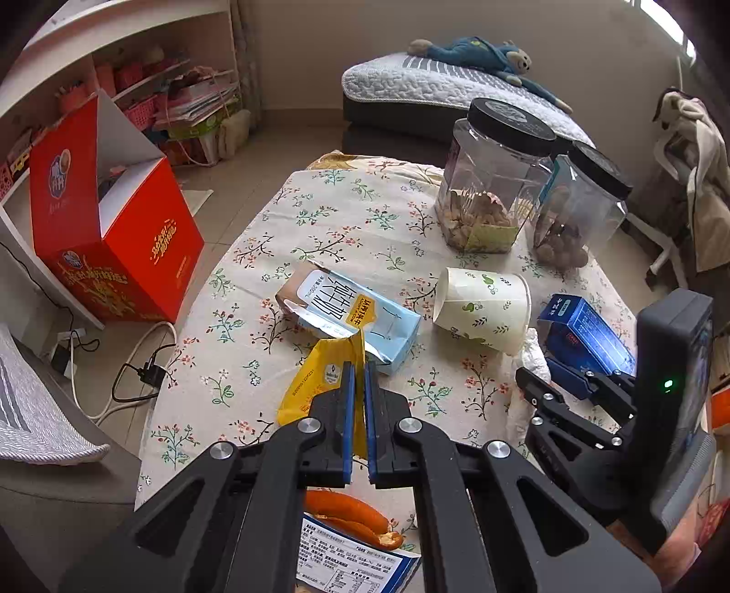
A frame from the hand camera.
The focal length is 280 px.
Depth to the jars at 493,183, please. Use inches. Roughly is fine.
9 inches
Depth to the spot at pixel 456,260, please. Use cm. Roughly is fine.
30 centimetres
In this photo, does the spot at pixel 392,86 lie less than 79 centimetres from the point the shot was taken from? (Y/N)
Y
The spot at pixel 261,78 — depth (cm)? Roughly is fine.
86 centimetres
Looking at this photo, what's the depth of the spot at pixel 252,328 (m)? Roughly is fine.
0.25 metres
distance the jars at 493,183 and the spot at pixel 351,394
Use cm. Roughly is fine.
24 centimetres
